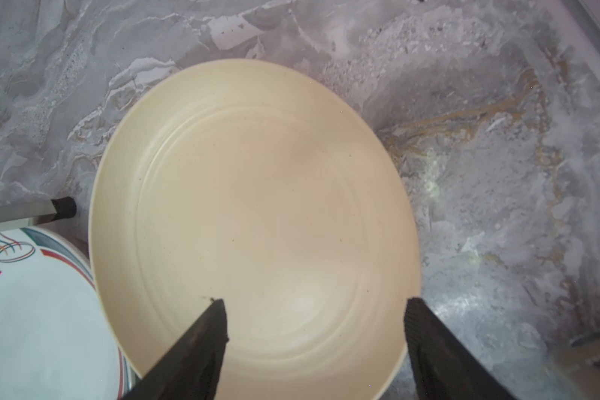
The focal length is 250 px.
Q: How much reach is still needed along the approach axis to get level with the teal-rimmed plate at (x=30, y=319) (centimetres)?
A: 8.4cm.
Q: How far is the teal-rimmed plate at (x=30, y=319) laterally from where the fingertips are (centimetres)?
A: Left 24.8cm.
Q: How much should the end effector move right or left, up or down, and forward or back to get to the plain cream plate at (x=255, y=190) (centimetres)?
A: Left 3.6cm, up 0.2cm and forward 7.9cm.
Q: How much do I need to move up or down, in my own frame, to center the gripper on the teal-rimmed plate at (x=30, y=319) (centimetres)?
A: Down 12.3cm.
